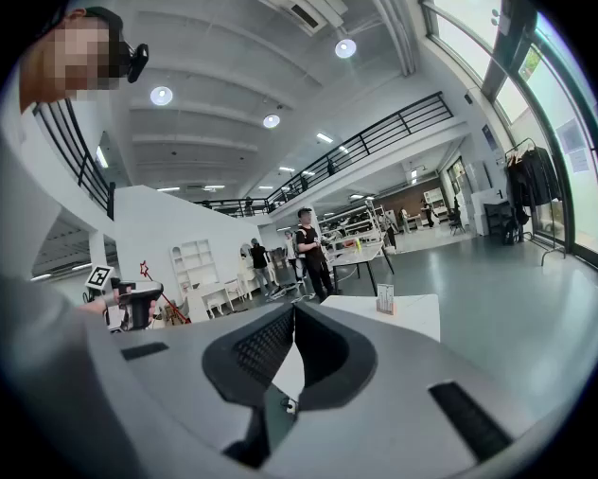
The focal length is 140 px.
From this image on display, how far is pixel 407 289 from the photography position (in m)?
1.785

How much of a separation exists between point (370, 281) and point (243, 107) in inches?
253.17

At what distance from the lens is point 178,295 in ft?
8.535

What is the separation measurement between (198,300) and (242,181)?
23.725 ft

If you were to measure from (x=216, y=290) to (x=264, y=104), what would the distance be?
5.937 meters

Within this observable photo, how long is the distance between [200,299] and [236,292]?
1.097 metres

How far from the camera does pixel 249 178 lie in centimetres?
748.5

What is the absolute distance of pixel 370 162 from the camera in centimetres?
320.9

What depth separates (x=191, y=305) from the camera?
2.483 metres

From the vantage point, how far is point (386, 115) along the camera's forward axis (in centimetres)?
288.6

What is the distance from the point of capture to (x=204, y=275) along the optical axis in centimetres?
315.7

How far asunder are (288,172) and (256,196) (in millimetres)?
3000

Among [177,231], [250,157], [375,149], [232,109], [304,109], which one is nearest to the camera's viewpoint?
[177,231]

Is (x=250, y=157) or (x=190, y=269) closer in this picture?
(x=190, y=269)

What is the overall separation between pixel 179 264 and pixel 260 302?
214.7cm

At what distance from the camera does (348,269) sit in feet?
12.148

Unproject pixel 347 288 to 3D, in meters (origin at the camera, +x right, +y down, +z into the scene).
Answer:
(0.937, 0.943, 2.615)

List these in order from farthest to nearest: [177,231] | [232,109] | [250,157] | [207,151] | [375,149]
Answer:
[250,157] > [207,151] > [232,109] > [375,149] > [177,231]

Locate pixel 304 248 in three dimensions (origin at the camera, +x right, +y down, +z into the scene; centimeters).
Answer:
(8.5, 14.7, 233.3)

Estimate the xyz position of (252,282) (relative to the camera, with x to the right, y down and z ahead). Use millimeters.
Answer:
(-1374, 1272, 4018)

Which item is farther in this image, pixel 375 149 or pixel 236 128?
pixel 236 128

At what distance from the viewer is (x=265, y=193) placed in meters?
9.492

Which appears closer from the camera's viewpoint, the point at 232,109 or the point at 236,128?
the point at 232,109
